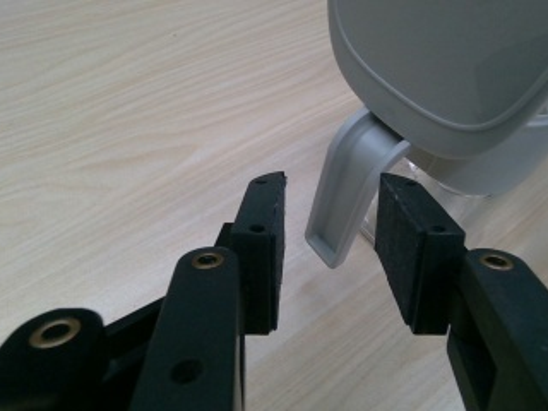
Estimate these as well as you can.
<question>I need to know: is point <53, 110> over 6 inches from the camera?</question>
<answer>Yes</answer>
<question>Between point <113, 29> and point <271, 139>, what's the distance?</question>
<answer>Looks like 7.0 inches.</answer>
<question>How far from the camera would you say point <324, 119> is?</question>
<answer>Roughly 10.2 inches from the viewpoint.</answer>
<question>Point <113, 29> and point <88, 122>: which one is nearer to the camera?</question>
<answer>The closer one is point <88, 122>.</answer>
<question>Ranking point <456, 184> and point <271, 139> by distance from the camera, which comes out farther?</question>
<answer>I think point <271, 139>.</answer>
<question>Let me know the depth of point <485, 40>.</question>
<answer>I'd say 3.3 inches.</answer>
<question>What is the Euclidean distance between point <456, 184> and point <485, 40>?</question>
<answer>About 2.4 inches, straight-line.</answer>
